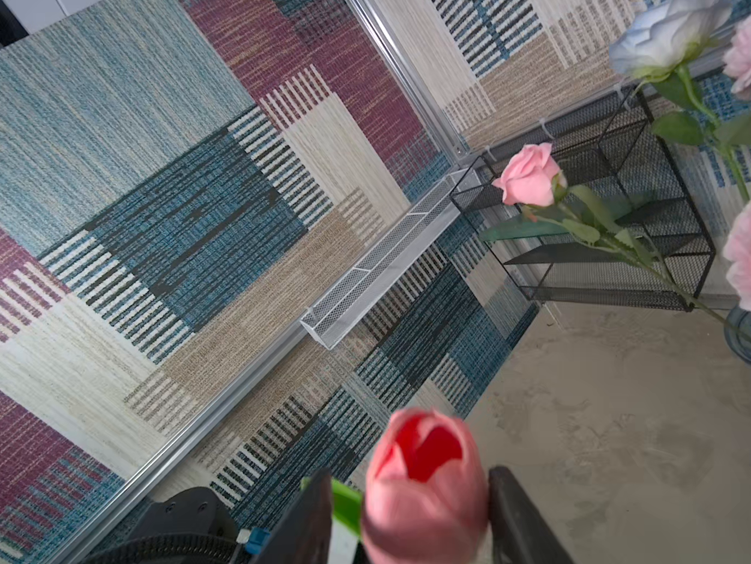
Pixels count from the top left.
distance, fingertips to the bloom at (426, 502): 0.01 metres
